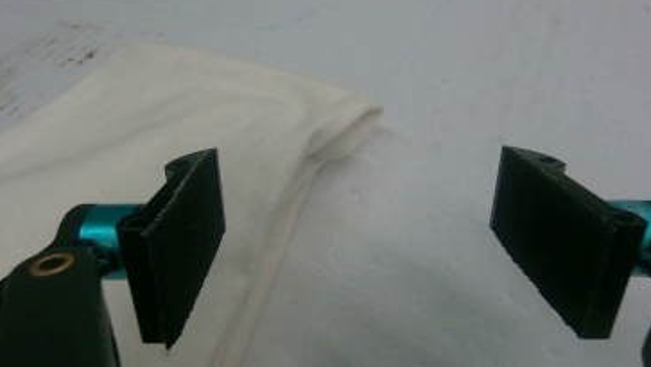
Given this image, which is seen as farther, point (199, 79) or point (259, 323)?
point (199, 79)

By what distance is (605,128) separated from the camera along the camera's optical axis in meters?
0.160

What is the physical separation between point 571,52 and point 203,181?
0.636ft

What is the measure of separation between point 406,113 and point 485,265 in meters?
0.079

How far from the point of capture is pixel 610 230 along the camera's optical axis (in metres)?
0.067

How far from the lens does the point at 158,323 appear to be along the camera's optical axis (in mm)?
65

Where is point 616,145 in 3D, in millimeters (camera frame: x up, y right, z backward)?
(15, 115, -155)

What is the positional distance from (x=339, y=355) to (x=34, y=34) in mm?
308

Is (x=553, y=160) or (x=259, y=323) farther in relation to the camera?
(x=259, y=323)

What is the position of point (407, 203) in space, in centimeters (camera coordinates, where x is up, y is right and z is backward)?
(-0.8, 3.2, -15.0)

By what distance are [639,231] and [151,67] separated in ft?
0.764

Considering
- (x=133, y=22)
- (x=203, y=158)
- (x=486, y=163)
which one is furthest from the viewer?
(x=133, y=22)

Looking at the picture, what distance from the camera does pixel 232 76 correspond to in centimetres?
20.3

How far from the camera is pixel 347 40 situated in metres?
0.221

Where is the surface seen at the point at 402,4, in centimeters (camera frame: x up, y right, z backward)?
(11.0, 4.7, -23.8)

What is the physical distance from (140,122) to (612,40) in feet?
0.781

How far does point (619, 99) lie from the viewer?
0.170m

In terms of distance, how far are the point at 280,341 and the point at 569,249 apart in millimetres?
87

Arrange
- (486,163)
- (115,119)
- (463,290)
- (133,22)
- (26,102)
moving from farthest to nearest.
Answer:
(133,22), (26,102), (115,119), (486,163), (463,290)

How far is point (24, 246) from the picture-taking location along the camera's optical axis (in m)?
0.143

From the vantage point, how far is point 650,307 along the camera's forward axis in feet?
0.388

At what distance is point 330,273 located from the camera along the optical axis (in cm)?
13.7

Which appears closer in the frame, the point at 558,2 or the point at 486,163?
the point at 486,163
